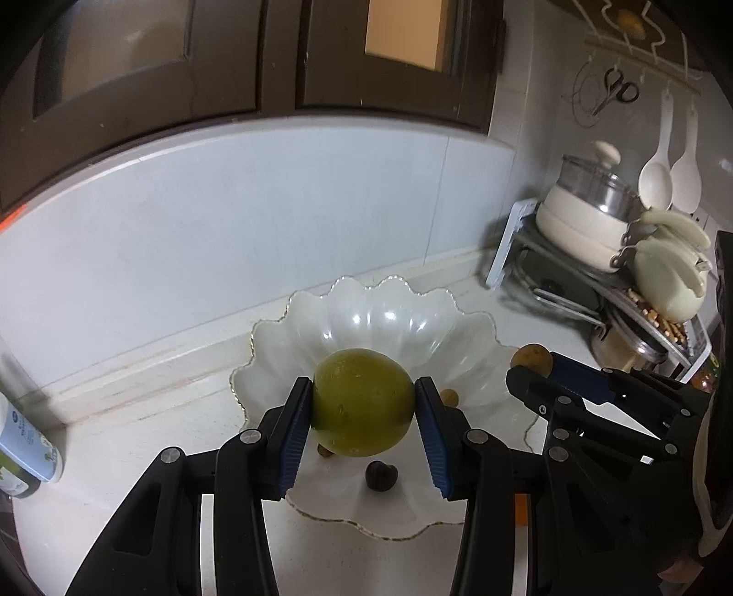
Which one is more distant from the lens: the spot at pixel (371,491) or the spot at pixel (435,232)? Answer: spot at pixel (435,232)
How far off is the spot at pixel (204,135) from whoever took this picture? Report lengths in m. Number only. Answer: 0.180
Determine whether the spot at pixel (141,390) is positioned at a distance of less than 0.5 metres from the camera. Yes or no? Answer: Yes
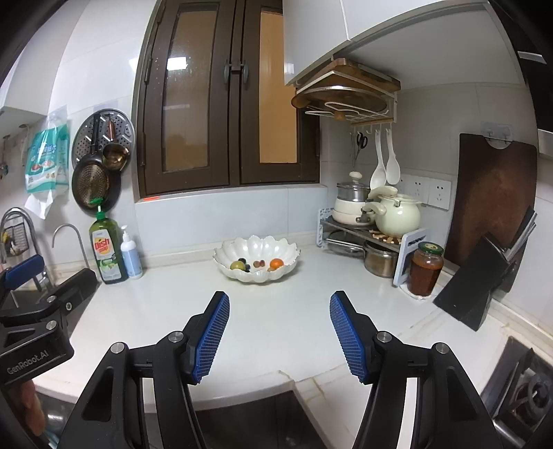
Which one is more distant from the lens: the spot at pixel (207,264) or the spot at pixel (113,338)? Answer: spot at pixel (207,264)
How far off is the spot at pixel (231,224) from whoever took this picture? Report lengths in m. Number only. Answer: 0.789
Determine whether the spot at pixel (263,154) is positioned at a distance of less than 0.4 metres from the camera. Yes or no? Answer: No
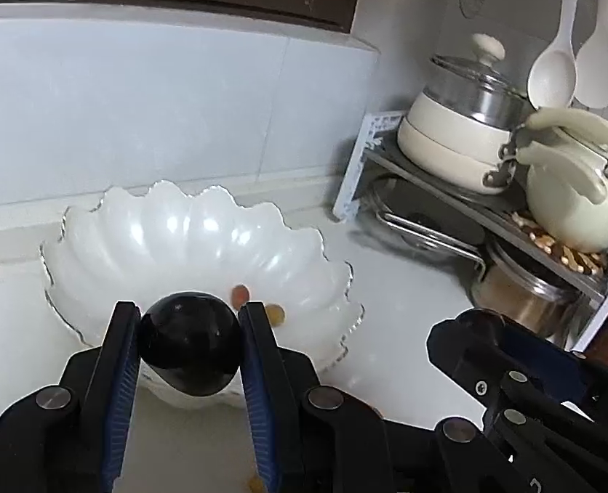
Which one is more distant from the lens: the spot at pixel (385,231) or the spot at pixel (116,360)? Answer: spot at pixel (385,231)
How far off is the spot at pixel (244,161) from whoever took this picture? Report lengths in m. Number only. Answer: 0.556
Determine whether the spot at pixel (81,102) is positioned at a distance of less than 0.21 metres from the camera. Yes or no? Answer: No
